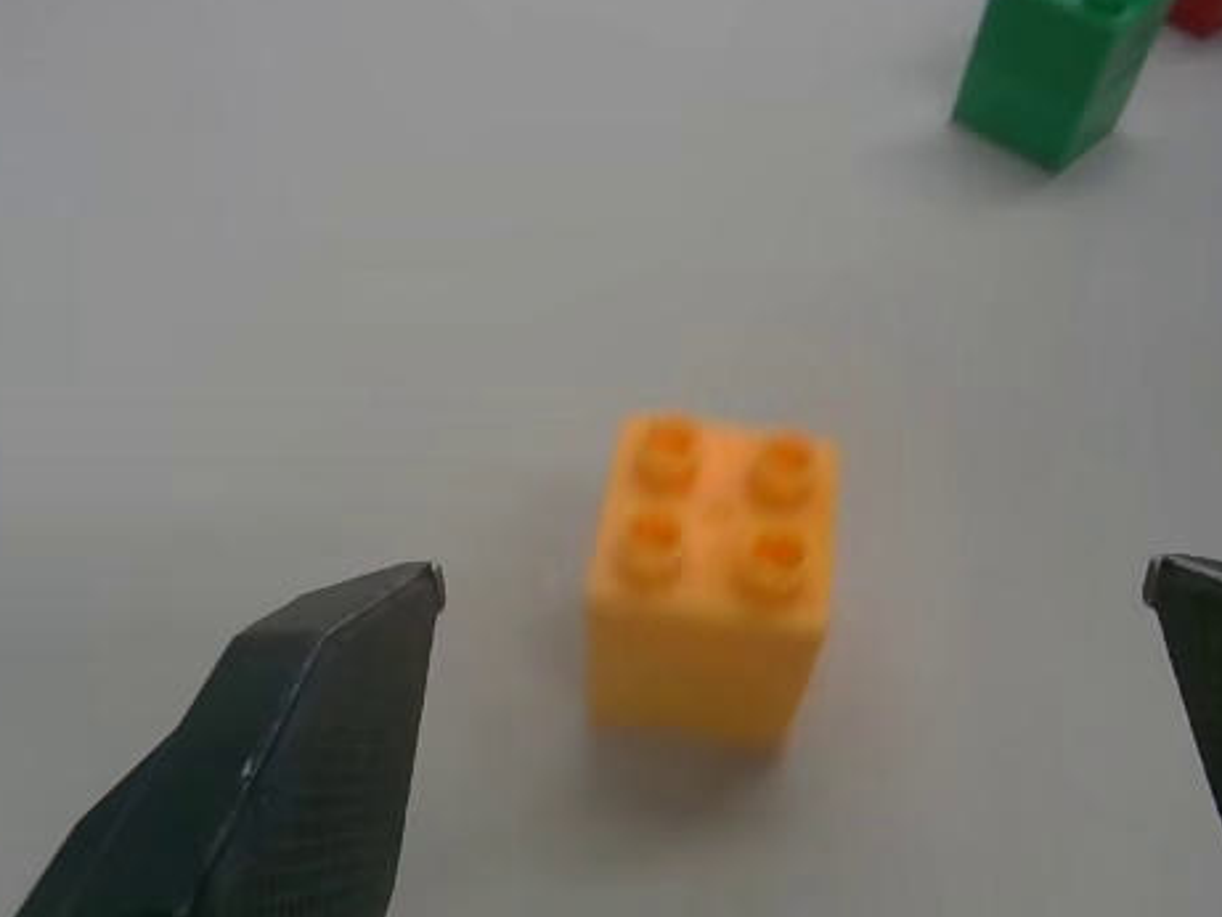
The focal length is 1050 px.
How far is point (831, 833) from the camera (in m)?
0.14
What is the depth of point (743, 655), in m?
0.13
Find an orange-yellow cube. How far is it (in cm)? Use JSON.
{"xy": [714, 573], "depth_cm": 13.0}
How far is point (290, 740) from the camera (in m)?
0.07
